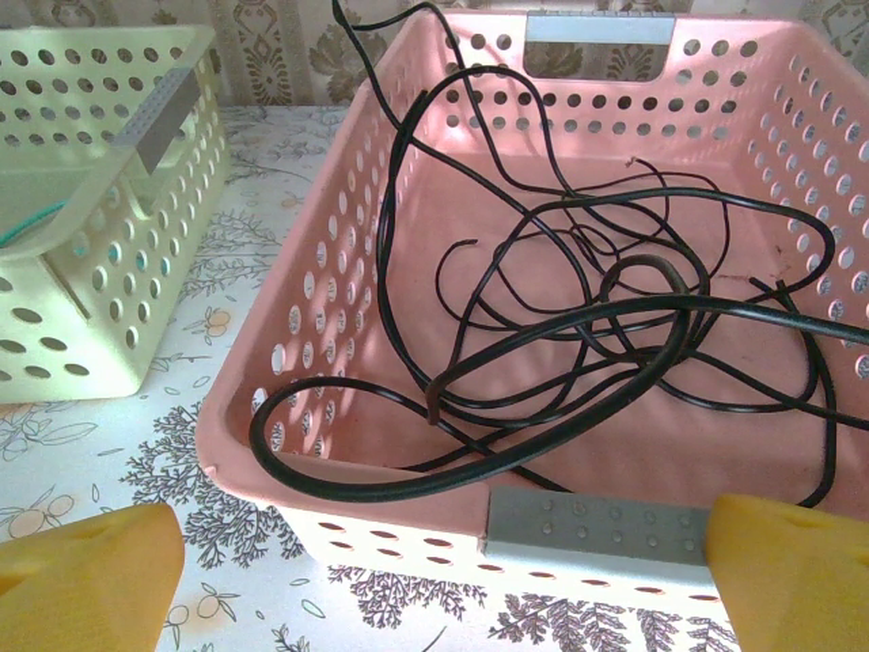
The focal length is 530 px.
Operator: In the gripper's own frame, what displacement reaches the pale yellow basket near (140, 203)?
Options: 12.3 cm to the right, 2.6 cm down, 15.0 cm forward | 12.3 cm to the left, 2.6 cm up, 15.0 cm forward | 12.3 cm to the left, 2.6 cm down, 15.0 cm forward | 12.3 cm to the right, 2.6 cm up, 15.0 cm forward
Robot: 12.3 cm to the left, 2.6 cm up, 15.0 cm forward
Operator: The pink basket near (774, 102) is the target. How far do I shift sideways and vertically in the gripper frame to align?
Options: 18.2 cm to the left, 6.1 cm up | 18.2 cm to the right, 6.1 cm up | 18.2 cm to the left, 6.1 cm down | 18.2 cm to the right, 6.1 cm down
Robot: 18.2 cm to the right, 6.1 cm up
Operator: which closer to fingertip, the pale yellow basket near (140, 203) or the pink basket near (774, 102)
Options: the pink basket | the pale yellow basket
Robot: the pale yellow basket
